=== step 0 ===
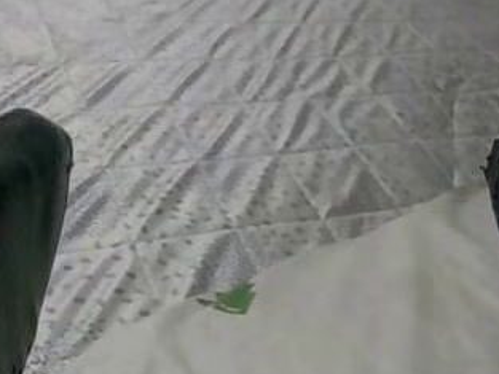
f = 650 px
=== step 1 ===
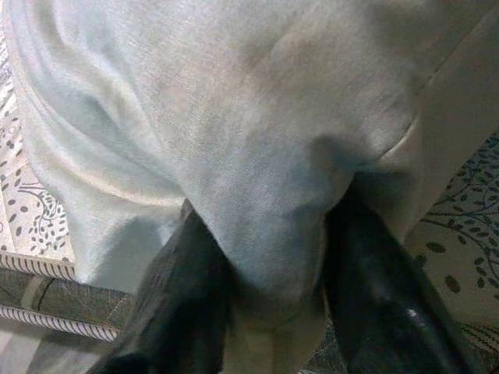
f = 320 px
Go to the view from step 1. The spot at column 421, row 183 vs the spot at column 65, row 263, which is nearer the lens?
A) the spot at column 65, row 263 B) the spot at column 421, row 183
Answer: B
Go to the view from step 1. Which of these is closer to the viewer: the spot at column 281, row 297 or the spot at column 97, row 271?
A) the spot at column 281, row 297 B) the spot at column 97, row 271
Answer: A
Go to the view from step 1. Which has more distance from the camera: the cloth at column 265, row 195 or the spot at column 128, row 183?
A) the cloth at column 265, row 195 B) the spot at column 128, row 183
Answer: B
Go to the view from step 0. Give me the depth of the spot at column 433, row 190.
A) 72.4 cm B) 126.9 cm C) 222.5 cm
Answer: A
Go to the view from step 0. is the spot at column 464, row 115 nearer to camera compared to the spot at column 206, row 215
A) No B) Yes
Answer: A
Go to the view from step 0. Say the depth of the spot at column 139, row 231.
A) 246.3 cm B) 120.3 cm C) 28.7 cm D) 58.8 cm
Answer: D
